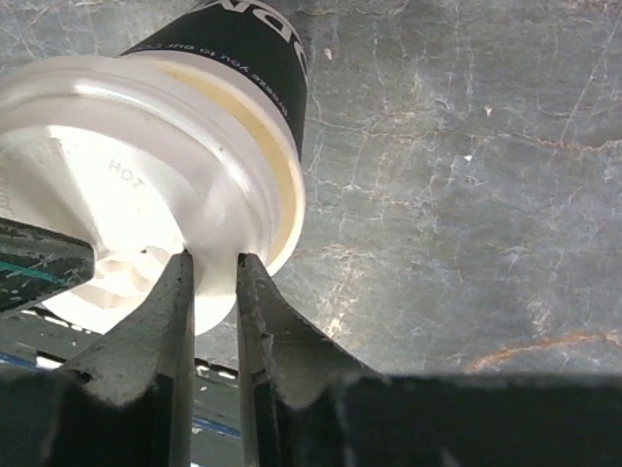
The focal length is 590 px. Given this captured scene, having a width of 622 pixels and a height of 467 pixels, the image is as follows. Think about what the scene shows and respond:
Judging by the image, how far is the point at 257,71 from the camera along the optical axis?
0.18 m

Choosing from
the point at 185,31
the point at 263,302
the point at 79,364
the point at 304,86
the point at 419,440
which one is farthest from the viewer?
the point at 304,86

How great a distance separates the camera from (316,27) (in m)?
0.25

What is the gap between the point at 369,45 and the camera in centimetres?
25.3

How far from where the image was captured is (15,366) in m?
0.42

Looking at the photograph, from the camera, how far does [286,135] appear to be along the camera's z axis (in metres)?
0.16

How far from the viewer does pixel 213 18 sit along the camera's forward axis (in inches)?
7.92

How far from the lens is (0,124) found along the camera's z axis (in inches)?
5.23

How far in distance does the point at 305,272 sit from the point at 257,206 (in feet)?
0.63

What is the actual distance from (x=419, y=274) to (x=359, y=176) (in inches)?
2.64

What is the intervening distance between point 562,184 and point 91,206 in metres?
0.22

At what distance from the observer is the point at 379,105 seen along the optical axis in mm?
269

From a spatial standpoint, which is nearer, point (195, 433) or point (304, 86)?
point (304, 86)

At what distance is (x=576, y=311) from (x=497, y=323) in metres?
0.04

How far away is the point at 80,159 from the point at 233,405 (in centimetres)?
31.3

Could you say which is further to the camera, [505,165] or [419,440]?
[505,165]

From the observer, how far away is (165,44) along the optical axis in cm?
17.5

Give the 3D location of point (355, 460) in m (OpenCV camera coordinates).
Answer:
(0.002, 0.012, 0.033)

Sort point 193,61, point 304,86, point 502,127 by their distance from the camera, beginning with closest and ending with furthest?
point 193,61, point 304,86, point 502,127

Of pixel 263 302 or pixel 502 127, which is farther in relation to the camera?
pixel 502 127

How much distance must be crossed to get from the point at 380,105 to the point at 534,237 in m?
0.10

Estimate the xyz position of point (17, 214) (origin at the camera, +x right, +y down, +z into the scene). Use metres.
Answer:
(-0.079, -0.005, 0.149)

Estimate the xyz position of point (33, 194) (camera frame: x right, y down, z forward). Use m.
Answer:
(-0.073, -0.010, 0.145)
